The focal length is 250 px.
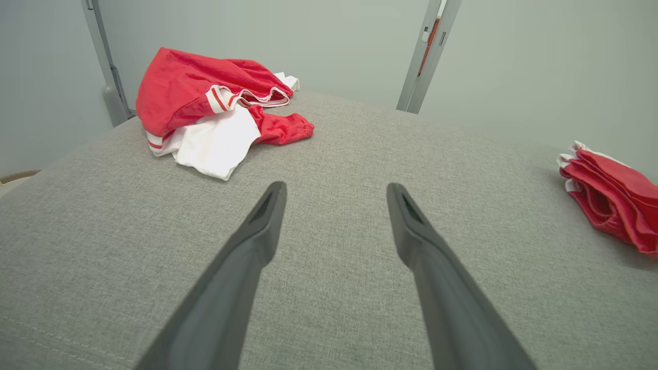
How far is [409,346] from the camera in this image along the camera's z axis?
0.546ft

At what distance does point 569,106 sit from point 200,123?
101.2 cm

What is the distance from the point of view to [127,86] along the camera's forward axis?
2.967 ft

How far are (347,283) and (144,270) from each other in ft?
0.494

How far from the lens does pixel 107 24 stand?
2.543 ft

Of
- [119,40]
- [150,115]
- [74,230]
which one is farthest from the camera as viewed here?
[119,40]

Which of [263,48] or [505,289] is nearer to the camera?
[505,289]

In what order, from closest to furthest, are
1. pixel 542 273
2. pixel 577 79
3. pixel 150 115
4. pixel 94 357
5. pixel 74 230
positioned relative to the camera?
1. pixel 94 357
2. pixel 74 230
3. pixel 542 273
4. pixel 150 115
5. pixel 577 79

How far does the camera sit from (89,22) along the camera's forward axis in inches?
22.38

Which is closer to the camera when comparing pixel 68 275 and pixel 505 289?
pixel 68 275

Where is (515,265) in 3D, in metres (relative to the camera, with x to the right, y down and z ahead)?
(0.167, 0.080, 0.217)

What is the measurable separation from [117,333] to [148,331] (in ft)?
0.063

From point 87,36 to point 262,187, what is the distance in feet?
2.311

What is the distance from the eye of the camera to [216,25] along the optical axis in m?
0.748

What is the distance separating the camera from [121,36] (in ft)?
2.604

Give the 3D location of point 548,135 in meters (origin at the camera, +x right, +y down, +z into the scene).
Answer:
(0.721, -0.136, 0.794)

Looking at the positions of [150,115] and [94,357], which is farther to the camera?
[150,115]

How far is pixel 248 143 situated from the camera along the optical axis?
271mm

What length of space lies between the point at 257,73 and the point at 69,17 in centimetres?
51.0

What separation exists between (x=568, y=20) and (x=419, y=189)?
0.769 m

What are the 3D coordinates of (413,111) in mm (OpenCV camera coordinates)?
(278, -214, 820)

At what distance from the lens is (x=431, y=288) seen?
2.58 inches

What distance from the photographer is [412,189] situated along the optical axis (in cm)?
27.6
